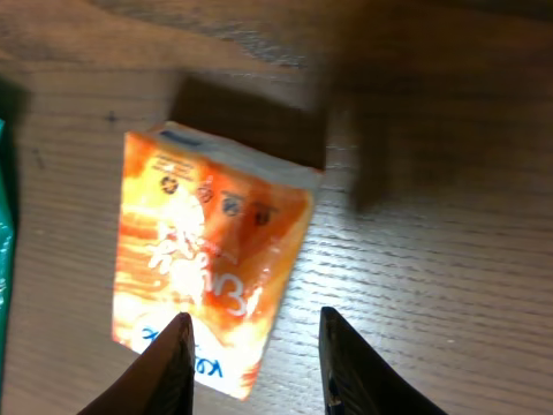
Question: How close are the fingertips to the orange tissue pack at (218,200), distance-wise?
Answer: Right now, the orange tissue pack is 37mm from the gripper tips.

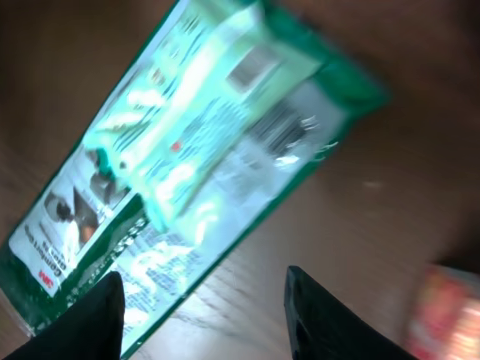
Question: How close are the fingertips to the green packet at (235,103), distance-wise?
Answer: Right now, the green packet is 111mm from the gripper tips.

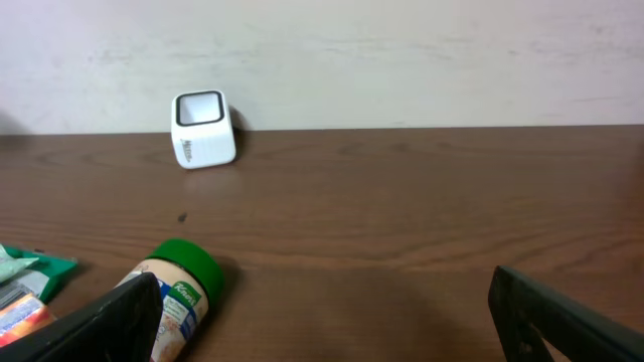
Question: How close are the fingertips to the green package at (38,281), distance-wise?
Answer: Right now, the green package at (38,281) is 333mm from the gripper tips.

